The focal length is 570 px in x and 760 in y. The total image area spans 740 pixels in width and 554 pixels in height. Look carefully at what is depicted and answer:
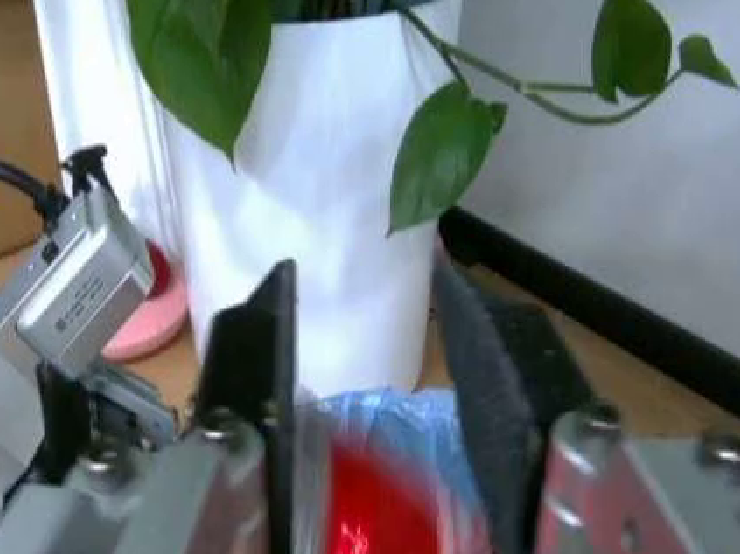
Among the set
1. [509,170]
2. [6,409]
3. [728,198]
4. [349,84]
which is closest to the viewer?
[6,409]

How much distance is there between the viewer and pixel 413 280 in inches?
27.90

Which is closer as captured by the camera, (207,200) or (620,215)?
(207,200)

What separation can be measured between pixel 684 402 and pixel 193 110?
71.5 centimetres

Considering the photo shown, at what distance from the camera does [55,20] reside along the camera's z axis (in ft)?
2.659

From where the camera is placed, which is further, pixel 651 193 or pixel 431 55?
pixel 651 193

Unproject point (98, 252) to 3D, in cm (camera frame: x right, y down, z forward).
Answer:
(-12.7, -0.9, 25.3)

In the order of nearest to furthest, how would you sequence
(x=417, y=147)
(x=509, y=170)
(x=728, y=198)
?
(x=417, y=147) < (x=728, y=198) < (x=509, y=170)

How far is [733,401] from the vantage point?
797mm

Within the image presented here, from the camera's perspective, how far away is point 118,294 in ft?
0.867

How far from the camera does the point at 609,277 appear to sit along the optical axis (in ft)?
2.916

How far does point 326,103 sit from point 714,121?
504 mm

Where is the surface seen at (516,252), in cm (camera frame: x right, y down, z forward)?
(24.3, -2.9, 98.9)

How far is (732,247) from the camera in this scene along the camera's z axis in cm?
76.2

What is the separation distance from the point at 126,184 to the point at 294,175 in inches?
18.32

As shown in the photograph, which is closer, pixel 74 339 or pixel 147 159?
pixel 74 339

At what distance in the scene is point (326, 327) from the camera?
65.0 cm

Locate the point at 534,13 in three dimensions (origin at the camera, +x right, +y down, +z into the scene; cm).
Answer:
(24.1, -29.3, 87.9)

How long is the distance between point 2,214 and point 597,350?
1.036 metres

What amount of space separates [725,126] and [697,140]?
0.033 m

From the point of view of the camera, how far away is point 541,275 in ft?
3.158

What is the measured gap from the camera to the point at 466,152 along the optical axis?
0.424m

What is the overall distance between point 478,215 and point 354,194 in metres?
0.495
